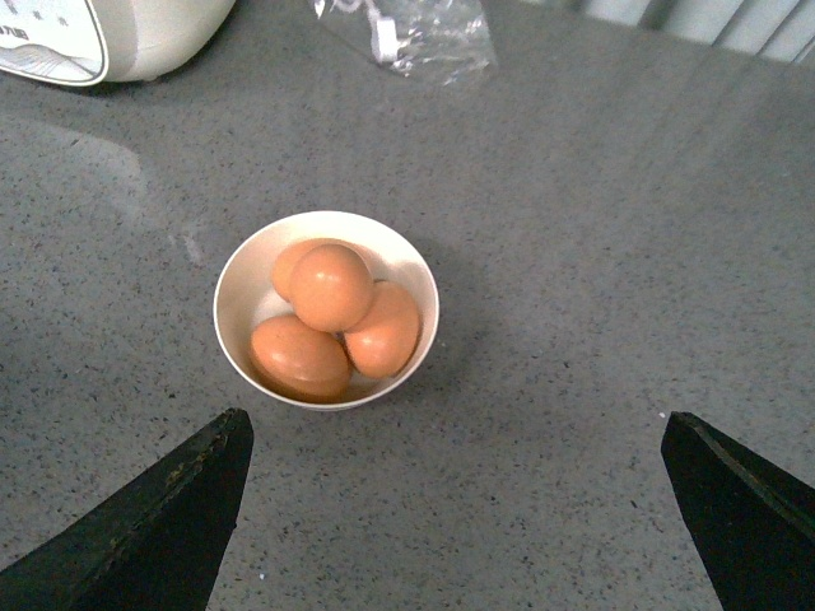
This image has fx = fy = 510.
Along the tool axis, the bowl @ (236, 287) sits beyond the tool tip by 0.173 m.
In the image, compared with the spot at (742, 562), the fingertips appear higher.
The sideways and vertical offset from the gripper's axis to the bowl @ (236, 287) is 0.103 m left and 0.058 m down.
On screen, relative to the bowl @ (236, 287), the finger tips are lower.
